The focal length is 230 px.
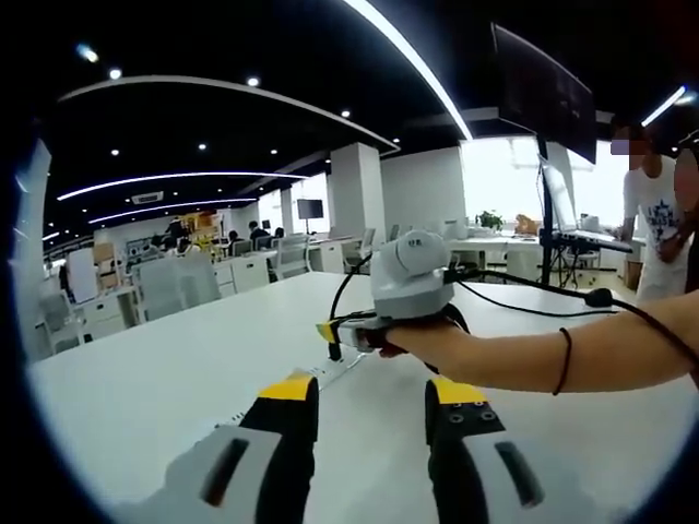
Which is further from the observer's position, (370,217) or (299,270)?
(370,217)

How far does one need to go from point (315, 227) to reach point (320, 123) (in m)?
3.04

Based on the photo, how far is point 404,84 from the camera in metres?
2.38

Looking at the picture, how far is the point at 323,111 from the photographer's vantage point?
271.4 cm

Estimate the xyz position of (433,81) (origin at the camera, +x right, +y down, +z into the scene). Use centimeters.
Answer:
(71.6, -204.8, 182.7)

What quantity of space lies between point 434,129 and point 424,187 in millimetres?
1348

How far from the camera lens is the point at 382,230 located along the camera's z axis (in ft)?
14.66

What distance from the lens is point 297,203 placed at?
12.164 ft

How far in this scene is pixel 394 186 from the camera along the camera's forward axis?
17.012 ft

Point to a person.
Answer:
[655, 213]

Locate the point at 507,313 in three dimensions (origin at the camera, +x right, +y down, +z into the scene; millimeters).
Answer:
(285, 93, 403)

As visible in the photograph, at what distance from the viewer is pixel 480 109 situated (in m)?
2.71

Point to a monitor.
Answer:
(543,87)

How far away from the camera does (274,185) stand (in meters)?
5.52

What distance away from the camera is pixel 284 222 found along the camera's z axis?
5756 millimetres

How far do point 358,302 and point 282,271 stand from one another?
2.06 meters

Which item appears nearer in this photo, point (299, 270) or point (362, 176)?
point (299, 270)

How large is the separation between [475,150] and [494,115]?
104.6cm

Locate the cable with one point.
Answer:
(336, 297)

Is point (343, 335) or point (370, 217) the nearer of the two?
point (343, 335)
